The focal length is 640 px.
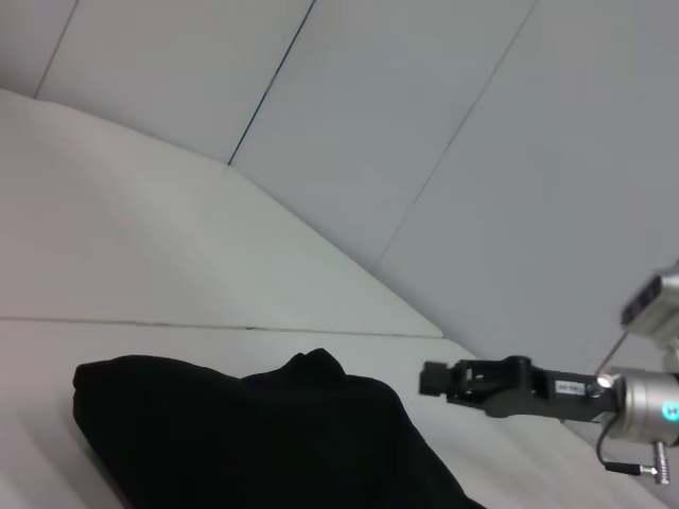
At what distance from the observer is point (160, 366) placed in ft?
1.158

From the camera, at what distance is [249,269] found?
0.749 m

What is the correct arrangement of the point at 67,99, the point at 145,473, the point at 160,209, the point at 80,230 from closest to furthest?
the point at 145,473 → the point at 80,230 → the point at 160,209 → the point at 67,99

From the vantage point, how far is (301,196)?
1134 millimetres

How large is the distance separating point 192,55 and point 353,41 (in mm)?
266

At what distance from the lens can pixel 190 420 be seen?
1.119 ft

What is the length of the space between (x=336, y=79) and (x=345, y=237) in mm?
269

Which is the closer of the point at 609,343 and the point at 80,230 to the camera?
the point at 80,230

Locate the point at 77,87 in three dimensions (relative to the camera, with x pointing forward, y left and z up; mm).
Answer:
(960, 373, 252)

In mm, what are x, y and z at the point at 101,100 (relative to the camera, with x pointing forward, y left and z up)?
(992, 351, 241)

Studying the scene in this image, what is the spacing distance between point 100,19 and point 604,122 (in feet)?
2.363

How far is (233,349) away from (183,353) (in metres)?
0.062

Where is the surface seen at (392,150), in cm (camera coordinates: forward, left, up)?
(105.0, -9.8, 17.6)

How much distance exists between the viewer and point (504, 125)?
0.960m

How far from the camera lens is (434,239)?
3.317 feet

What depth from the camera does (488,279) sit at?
96.5 centimetres

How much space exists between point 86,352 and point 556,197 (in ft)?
2.307

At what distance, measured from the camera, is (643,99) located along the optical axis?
0.868 metres

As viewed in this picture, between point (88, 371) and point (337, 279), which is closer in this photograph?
point (88, 371)

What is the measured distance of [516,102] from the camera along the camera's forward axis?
3.126 ft

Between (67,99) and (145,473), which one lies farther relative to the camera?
(67,99)

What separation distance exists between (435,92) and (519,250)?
28.1 centimetres

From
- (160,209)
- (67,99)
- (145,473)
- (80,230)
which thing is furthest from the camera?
(67,99)
